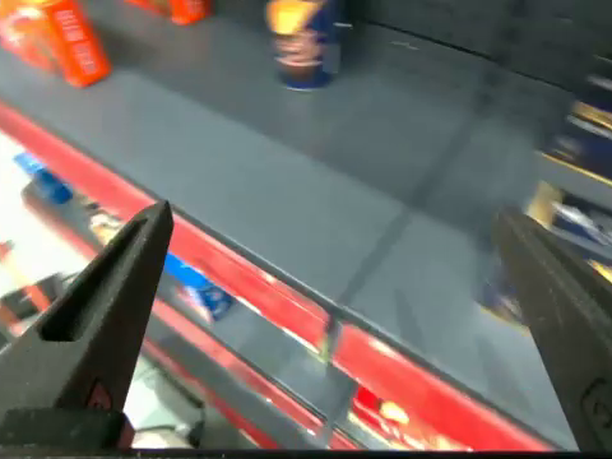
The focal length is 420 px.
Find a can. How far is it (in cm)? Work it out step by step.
Pixel: (305, 43)
Endpoints: (275, 45), (338, 44)
Size in pixels = √((338 - 275)² + (45 - 44)²) = 63 px
Actual size ≈ 7.2 cm
Depth = focal length · actual size / size in pixels = 420 · 7.2 / 63 = 48.0 cm
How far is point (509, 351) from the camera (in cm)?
30.8
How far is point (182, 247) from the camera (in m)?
0.399
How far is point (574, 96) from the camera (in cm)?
38.9
